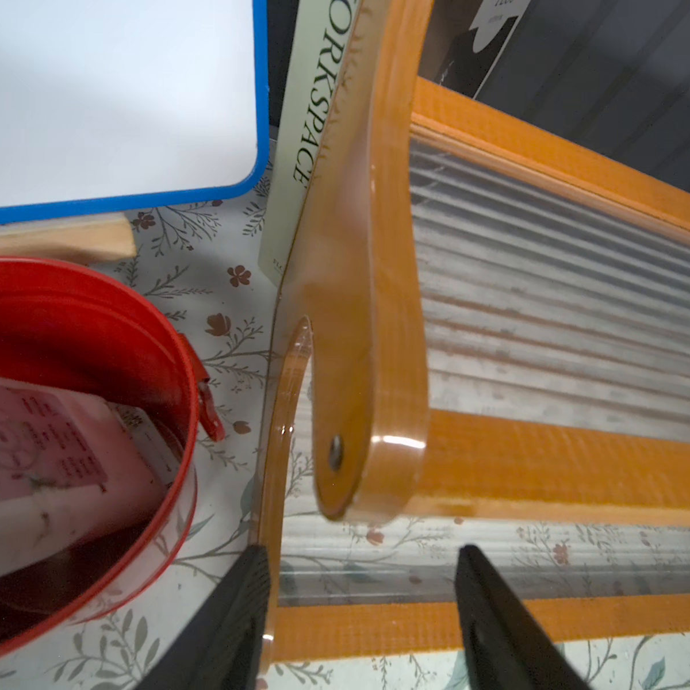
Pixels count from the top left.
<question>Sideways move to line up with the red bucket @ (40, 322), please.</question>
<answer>11.1 centimeters to the left to line up with the red bucket @ (40, 322).</answer>
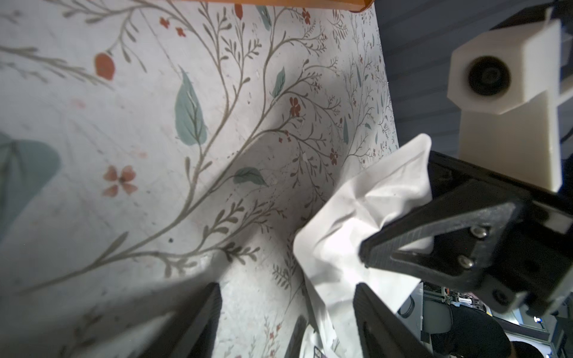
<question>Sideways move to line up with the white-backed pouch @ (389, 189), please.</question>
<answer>5.4 centimeters to the right to line up with the white-backed pouch @ (389, 189).</answer>
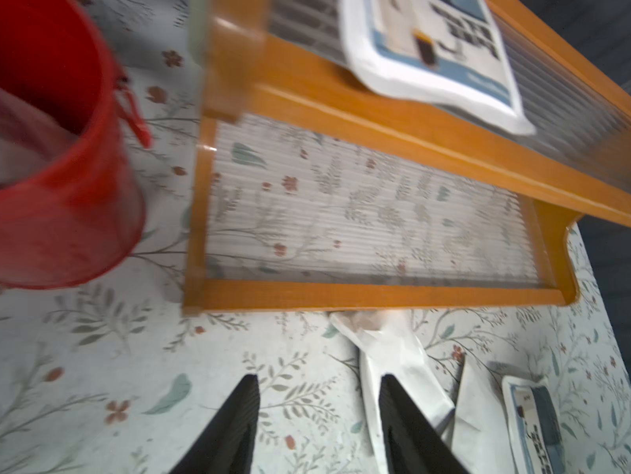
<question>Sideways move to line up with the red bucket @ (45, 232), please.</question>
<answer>10.5 centimeters to the left to line up with the red bucket @ (45, 232).</answer>
